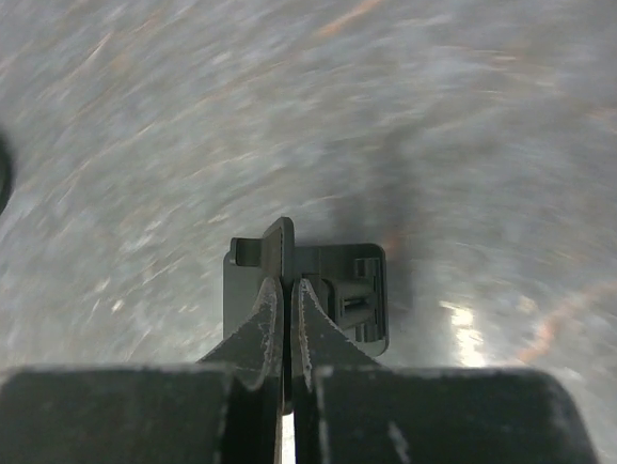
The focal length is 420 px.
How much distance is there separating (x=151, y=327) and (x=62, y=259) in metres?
0.112

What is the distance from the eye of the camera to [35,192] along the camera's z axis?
383 millimetres

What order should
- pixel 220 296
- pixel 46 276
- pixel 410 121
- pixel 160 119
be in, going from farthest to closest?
pixel 46 276
pixel 160 119
pixel 220 296
pixel 410 121

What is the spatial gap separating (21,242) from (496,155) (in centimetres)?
41.6

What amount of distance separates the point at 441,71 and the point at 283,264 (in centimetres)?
21.6

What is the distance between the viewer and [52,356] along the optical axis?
36.9cm

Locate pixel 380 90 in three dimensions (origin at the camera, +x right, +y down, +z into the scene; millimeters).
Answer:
(52, -102, 300)

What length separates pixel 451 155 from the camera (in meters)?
0.285

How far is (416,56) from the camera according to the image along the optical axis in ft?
0.968

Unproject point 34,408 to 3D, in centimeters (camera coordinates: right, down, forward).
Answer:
(-2.1, 1.4, 3.2)

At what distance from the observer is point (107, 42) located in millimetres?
369

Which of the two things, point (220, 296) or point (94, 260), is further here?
point (94, 260)

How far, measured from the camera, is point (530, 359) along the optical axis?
26.7cm

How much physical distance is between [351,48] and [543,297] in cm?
21.6

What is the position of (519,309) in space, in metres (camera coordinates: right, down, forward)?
(0.135, 0.050, 0.270)

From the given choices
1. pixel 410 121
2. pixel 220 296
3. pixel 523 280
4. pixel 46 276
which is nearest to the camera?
pixel 523 280

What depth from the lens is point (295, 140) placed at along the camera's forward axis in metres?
0.316

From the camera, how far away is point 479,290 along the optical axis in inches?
10.89

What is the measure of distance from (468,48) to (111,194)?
1.002 feet

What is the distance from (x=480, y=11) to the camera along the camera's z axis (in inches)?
11.21

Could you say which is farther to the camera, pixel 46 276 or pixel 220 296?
pixel 46 276

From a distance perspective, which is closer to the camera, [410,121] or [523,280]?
[523,280]

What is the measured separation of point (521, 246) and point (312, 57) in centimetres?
20.0
